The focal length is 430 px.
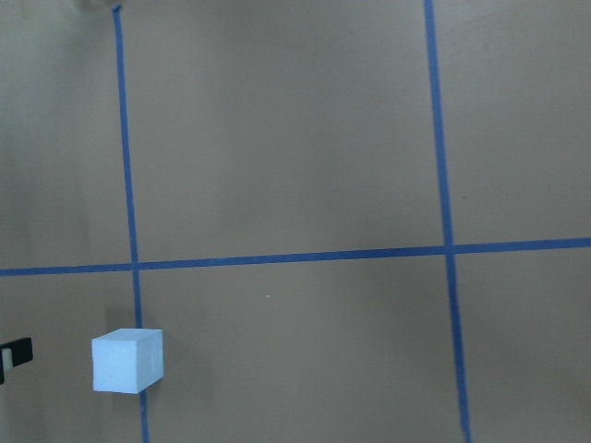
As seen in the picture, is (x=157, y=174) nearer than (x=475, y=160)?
No

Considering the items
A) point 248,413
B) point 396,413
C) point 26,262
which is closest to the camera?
point 396,413

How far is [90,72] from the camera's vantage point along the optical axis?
57.8 cm

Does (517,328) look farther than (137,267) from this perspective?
No

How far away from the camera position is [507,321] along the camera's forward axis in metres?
0.46

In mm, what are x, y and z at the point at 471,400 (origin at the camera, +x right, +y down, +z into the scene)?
(192, 197, 464)

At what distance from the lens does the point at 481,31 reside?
0.46 metres

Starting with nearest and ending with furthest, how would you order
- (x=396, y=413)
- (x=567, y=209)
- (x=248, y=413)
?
(x=567, y=209) → (x=396, y=413) → (x=248, y=413)

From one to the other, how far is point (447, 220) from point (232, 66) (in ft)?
1.04

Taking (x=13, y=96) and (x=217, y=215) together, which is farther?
(x=13, y=96)

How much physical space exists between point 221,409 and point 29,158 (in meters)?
0.44

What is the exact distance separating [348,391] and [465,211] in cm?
24.5

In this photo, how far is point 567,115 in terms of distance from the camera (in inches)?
17.52

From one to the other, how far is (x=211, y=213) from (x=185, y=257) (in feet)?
0.22

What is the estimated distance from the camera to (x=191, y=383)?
1.774 feet

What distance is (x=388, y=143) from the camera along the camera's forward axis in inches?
19.08

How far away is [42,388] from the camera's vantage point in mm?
594

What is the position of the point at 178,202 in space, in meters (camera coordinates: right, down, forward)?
(-0.150, -0.022, 0.546)

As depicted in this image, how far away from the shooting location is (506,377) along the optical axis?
1.499ft

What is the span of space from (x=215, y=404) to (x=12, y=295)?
33.7 centimetres

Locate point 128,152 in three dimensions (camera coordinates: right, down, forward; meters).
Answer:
(-0.221, -0.089, 0.563)

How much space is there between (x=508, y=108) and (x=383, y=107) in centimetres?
13.2

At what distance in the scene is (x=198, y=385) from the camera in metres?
0.54
